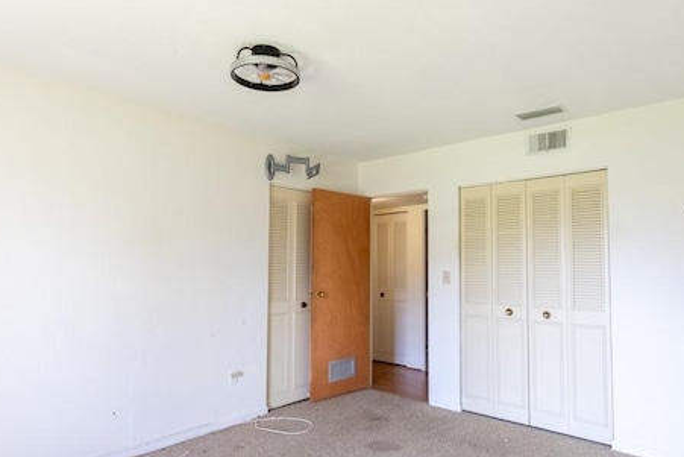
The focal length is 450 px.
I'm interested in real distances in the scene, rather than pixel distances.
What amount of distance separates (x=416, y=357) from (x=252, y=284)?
294 cm

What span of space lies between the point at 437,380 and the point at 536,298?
1.24 meters

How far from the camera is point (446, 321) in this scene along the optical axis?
4.25m

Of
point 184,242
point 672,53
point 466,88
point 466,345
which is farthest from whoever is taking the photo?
point 466,345

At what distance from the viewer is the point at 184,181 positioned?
355cm

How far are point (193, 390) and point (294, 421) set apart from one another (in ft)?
2.94

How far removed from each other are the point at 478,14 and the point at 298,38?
2.91 ft

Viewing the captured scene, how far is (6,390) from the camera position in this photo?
8.54 feet

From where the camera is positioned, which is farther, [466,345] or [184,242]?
[466,345]

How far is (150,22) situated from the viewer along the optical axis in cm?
223

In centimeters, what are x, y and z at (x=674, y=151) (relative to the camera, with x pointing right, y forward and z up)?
(227, 306, 53)

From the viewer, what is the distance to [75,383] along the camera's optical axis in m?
2.87

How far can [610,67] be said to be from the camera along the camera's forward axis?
8.62 feet

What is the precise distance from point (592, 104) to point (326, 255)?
8.48 ft

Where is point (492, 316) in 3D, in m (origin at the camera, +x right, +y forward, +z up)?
(1.35, 3.98, -0.79)

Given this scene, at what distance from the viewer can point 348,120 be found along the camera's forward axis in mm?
3624

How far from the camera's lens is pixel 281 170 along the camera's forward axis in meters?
4.20

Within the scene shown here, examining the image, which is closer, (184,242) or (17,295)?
(17,295)

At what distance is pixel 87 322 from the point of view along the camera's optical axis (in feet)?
9.67

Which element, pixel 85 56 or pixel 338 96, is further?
pixel 338 96

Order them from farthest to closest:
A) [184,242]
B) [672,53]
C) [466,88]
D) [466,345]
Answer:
[466,345]
[184,242]
[466,88]
[672,53]

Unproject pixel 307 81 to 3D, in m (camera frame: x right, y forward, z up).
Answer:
(-0.21, 2.87, 0.91)

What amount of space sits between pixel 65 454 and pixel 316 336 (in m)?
2.17
